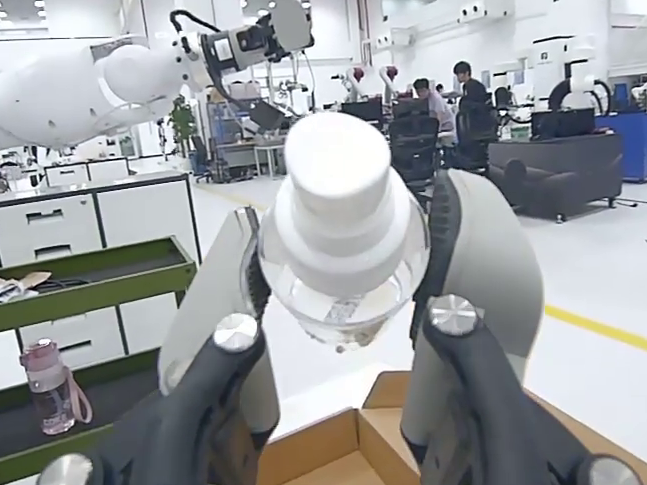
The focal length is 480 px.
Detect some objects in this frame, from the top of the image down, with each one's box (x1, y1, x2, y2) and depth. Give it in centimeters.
1. black office chair: [454, 101, 499, 174]; 430.0 cm
2. black office chair: [389, 112, 438, 209]; 441.8 cm
3. black sofa: [488, 132, 623, 222]; 355.8 cm
4. white drawer cabinet: [96, 177, 198, 260]; 190.6 cm
5. pink water bottle: [20, 338, 91, 436]; 110.5 cm

